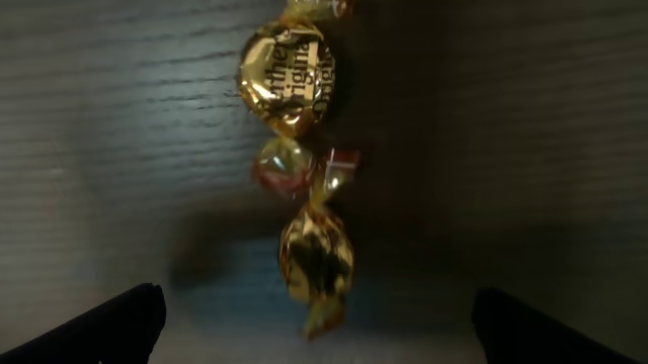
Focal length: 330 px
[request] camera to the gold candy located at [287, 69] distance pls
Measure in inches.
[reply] 2.8 inches
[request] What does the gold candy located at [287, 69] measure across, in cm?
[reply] 2.2 centimeters
